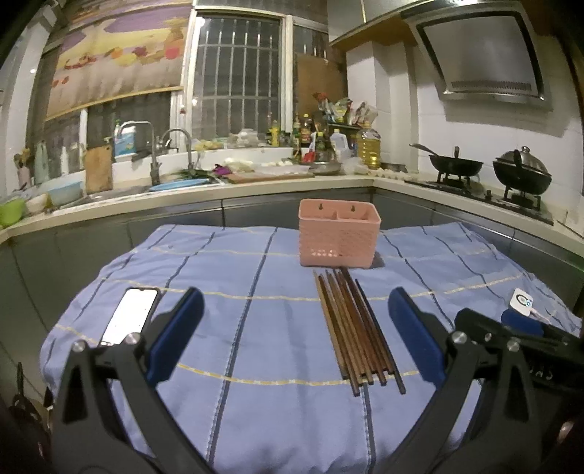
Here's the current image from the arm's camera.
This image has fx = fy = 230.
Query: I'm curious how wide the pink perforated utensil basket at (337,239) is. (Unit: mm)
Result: It's about 155 mm across.
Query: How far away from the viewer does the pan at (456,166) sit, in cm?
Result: Roughly 81.3 cm from the viewpoint.
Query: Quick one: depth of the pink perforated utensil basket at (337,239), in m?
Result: 0.435 m.
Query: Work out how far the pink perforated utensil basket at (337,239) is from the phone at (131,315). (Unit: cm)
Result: The distance is about 39.9 cm.
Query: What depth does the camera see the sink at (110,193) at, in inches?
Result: It's roughly 35.1 in from the lens.
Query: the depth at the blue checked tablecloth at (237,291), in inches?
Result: Approximately 14.6 in.
